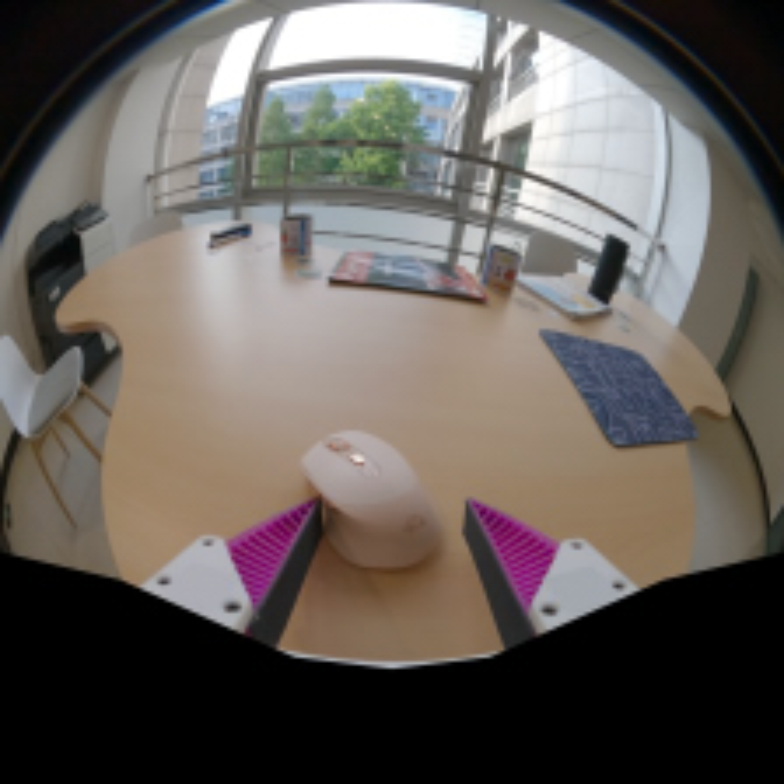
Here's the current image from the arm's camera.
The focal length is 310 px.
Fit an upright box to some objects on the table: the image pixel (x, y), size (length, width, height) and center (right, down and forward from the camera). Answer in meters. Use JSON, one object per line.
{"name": "beige computer mouse", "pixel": [376, 512], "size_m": [0.092, 0.062, 0.044], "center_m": [-0.016, 0.072, 0.188]}

